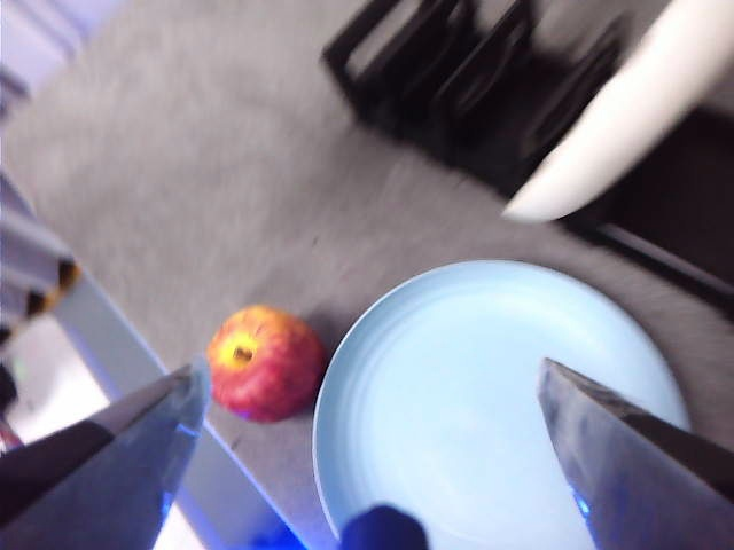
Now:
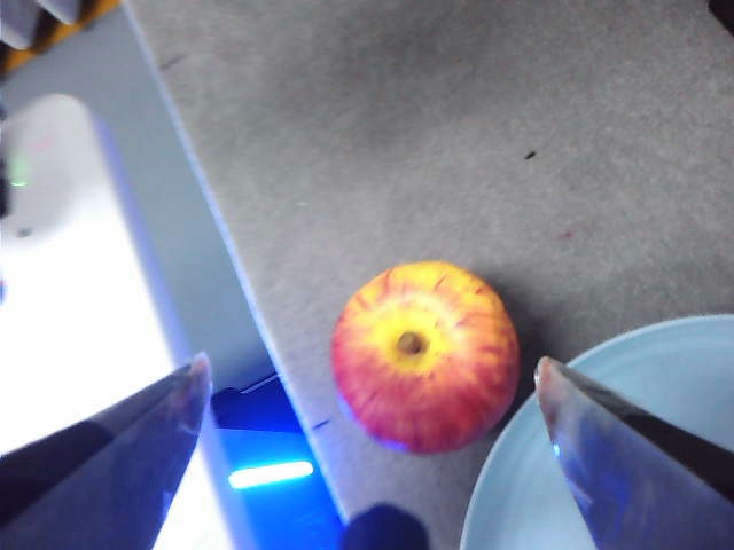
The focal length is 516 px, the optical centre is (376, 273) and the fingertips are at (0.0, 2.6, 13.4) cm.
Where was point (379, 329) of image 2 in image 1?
[222, 352]
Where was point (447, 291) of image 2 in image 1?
[250, 319]
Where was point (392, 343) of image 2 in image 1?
[231, 356]
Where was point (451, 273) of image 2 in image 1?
[252, 311]
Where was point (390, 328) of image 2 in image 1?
[227, 349]
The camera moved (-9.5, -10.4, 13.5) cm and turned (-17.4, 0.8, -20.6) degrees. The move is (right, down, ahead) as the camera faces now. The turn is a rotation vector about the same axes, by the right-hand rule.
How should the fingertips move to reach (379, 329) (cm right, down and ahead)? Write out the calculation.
Match in image 1: (222, 352)
Lens distortion: small
Without the rotation = (222, 352) rotated by (17.4, -0.8, 20.6) degrees = (222, 135)
Parallax in y = 135 − 329 = -194 px
Pixels from centre = 135 − 273 = -138 px
Depth = (focal length × move down − pixels from centre × move ahead) ÷ parallax = (516 × (-10.4) − (-138) × 13.5) ÷ (-194) = (-5366.4 − (-1863)) ÷ (-194) = -3503.4 ÷ (-194) = 18.1 cm
Right of the camera = (x − centre x) × depth ÷ focal length = (379 − 376) × 18.1 ÷ 516 = 0.1 cm
Down from the camera = (y − centre y) × depth ÷ focal length = (329 − 273) × 18.1 ÷ 516 = 2.0 cm
From the fingertips = (right, down, depth) − fingertips = (0.1, 2.0, 18.1) − (0.0, 2.6, 13.4) = (0.1, -0.6, 4.7) cm
If I closed now, would that point be between the fingertips? no
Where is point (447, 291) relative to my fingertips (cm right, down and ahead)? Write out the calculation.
Match in image 1: (250, 319)
Lens distortion: small
Without the rotation = (250, 319) rotated by (17.4, -0.8, 20.6) degrees = (258, 113)
Parallax in x = 258 − 447 = -189 px
Pixels from centre = 258 − 376 = -118 px
Depth = (focal length × move right − pixels from centre × move ahead) ÷ parallax = (516 × (-9.5) − (-118) × 13.5) ÷ (-189) = (-4902 − (-1593)) ÷ (-189) = -3309 ÷ (-189) = 17.5 cm
Right of the camera = (x − centre x) × depth ÷ focal length = (447 − 376) × 17.5 ÷ 516 = 2.4 cm
Down from the camera = (y − centre y) × depth ÷ focal length = (291 − 273) × 17.5 ÷ 516 = 0.6 cm
From the fingertips = (right, down, depth) − fingertips = (2.4, 0.6, 17.5) − (0.0, 2.6, 13.4) = (2.4, -2.0, 4.1) cm
If I closed now, would that point be between the fingertips? no
